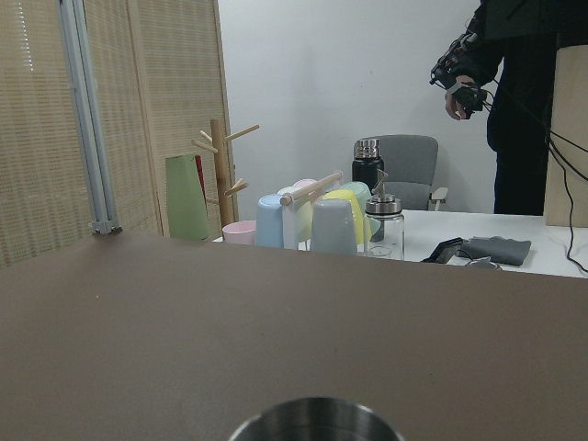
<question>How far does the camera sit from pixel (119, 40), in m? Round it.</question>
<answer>Close to 1.41 m.</answer>
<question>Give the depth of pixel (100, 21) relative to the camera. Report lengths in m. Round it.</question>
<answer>The camera is 1.30 m from pixel (100, 21).</answer>
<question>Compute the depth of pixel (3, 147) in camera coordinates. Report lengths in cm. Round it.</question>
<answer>Close to 108 cm.</answer>
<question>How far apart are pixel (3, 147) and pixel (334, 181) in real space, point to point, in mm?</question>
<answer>Best guess: 872 mm.</answer>
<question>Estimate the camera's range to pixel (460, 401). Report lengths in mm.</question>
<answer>Close to 290 mm.</answer>
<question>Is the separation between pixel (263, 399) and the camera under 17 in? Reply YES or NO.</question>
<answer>YES</answer>
